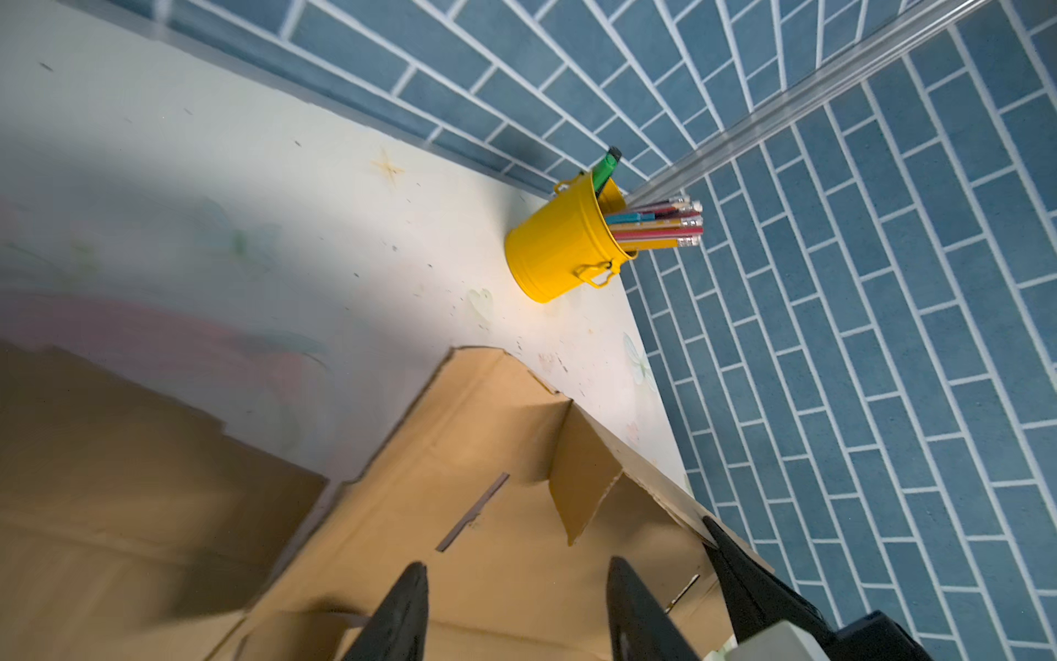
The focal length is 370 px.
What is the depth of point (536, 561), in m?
0.23
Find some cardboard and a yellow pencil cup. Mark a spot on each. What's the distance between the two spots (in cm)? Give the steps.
Cardboard: pixel (152, 517), depth: about 14.7 cm
Yellow pencil cup: pixel (563, 249), depth: about 38.4 cm
Difference in the image plane: about 25.6 cm
Depth difference = 38.4 - 14.7 = 23.7 cm
Distance = sqrt(difference in the image plane^2 + depth difference^2) = sqrt(25.6^2 + 23.7^2) = 34.9 cm
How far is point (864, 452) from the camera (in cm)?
54.6
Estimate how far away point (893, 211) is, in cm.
51.1
